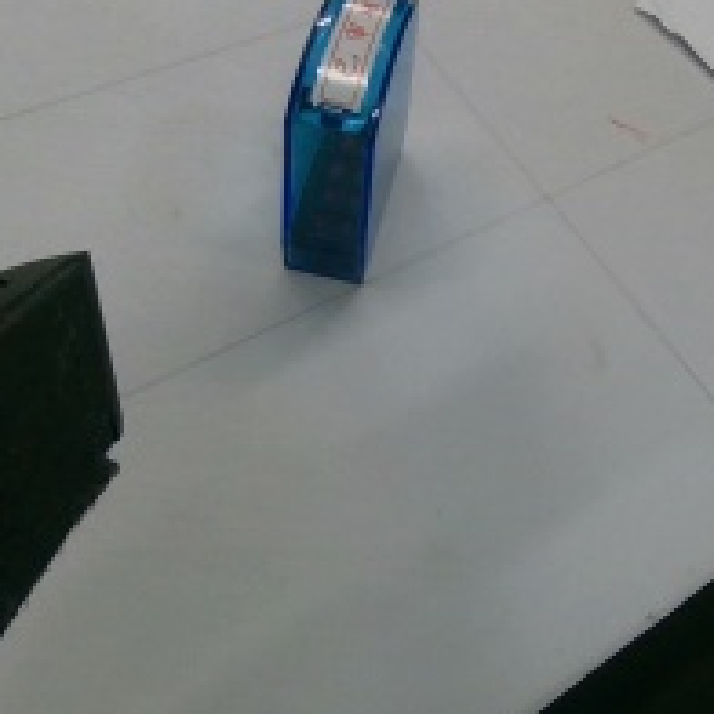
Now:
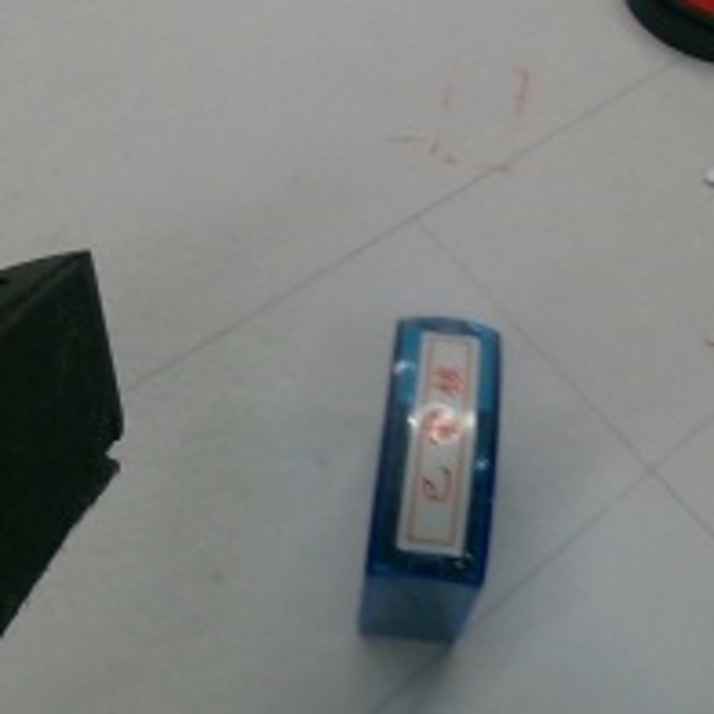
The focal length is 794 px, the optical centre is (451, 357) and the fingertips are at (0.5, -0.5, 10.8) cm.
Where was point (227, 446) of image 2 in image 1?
[199, 130]
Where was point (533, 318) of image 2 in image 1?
[469, 83]
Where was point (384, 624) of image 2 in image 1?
[305, 265]
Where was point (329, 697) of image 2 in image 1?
[255, 304]
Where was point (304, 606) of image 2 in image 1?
[244, 243]
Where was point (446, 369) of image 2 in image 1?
[356, 27]
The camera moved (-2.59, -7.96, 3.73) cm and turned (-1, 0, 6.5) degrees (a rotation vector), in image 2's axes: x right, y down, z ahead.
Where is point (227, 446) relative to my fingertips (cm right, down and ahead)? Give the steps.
Same point in image 1: (199, 130)
Lens distortion: small
Without the rotation = (199, 130) rotated by (1, 0, -6.5) degrees = (173, 145)
Parallax in y = 145 - 446 = -301 px
Pixels from centre = 145 - 357 = -212 px
Depth = (focal length * move down - pixels from centre * move ahead) / parallax = (794 * (-7.96) - (-212) * 3.73) / (-301) = (-6320.24 - (-790.76)) / (-301) = -5529.48 / (-301) = 18.4 cm
Right of the camera = (x - centre x) * depth / focal length = (227 - 451) * 18.4 / 794 = -5.2 cm
Down from the camera = (y - centre y) * depth / focal length = (446 - 357) * 18.4 / 794 = 2.1 cm
From the fingertips = (right, down, depth) - fingertips = (-5.2, 2.1, 18.4) - (0.5, -0.5, 10.8) = (-5.7, 2.6, 7.6) cm
Between the fingers? no
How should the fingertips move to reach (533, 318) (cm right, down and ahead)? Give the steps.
Same point in image 1: (469, 83)
Lens distortion: small
Without the rotation = (469, 83) rotated by (1, 0, -6.5) degrees = (437, 67)
Parallax in y = 67 - 318 = -251 px
Pixels from centre = 67 - 357 = -290 px
Depth = (focal length * move down - pixels from centre * move ahead) / parallax = (794 * (-7.96) - (-290) * 3.73) / (-251) = (-6320.24 - (-1081.7)) / (-251) = -5238.54 / (-251) = 20.9 cm
Right of the camera = (x - centre x) * depth / focal length = (533 - 451) * 20.9 / 794 = 2.2 cm
Down from the camera = (y - centre y) * depth / focal length = (318 - 357) * 20.9 / 794 = -1.0 cm
From the fingertips = (right, down, depth) - fingertips = (2.2, -1.0, 20.9) - (0.5, -0.5, 10.8) = (1.7, -0.5, 10.1) cm
Between the fingers? no
